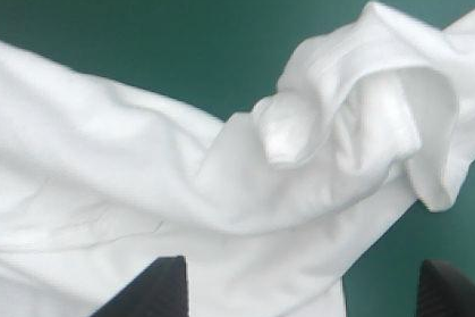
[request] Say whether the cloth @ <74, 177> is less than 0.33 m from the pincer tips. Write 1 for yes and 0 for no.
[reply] 1
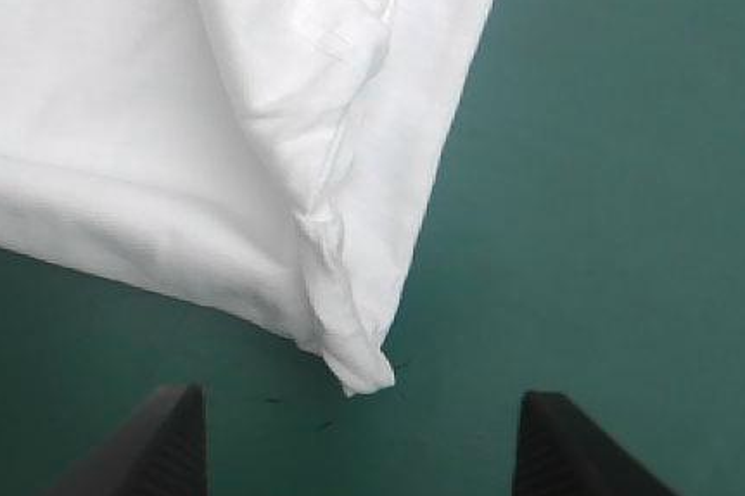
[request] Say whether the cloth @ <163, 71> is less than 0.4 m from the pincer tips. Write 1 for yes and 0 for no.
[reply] 1
